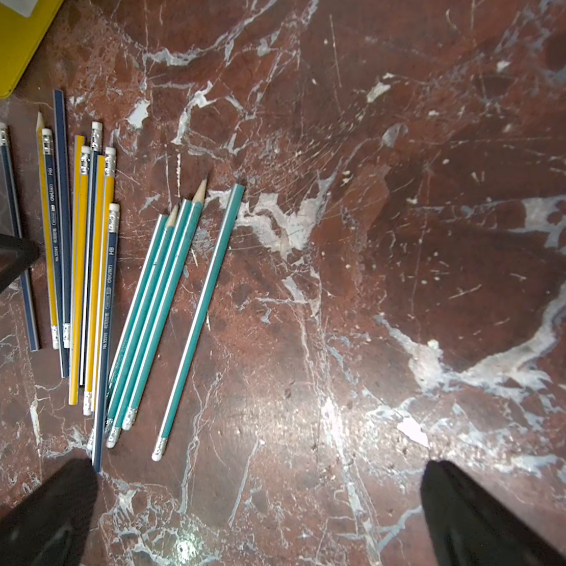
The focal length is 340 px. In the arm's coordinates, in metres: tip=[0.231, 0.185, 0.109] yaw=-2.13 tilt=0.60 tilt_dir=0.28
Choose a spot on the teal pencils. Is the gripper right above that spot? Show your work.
Teal pencils: pixel (161, 309)
Where the gripper would land: (345, 363)
Gap right in the picture ≈ -0.123 m
Gap up in the picture ≈ 0.019 m
Picture right, in the arm's axes = (cos(yaw), sin(yaw)) = (cos(-2.13), sin(-2.13)) = (-0.531, -0.848)
Picture up, in the arm's axes = (-sin(yaw), cos(yaw)) = (0.848, -0.531)
Move = gap right × picture right + gap up × picture up = -0.123 × (-0.531, -0.848) + 0.019 × (0.848, -0.531) = (0.081, 0.094) m
Goal = tip + move = (0.231, 0.185) + (0.081, 0.094) = (0.312, 0.279) m
Distance to move = √(0.081² + 0.094²) = 0.124 m
Lined up (within 0.02 m)? 0.124 ≥ 0.02, so no
